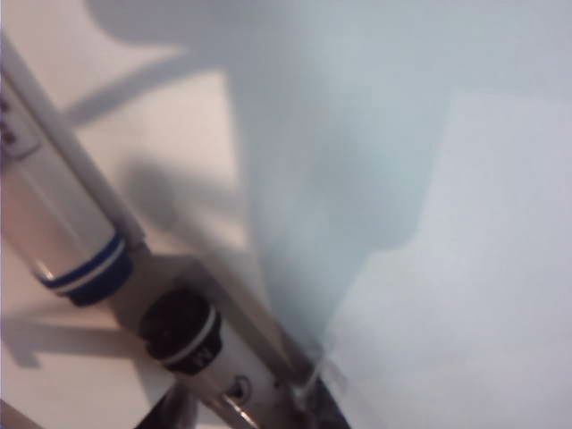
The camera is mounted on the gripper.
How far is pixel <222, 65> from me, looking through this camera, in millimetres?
64 mm.
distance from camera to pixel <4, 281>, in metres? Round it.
0.09 m.
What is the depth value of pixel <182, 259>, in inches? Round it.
3 in.
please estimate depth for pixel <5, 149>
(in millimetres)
62 mm.
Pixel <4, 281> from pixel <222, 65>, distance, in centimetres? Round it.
7 cm.
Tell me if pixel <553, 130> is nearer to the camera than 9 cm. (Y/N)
Y.
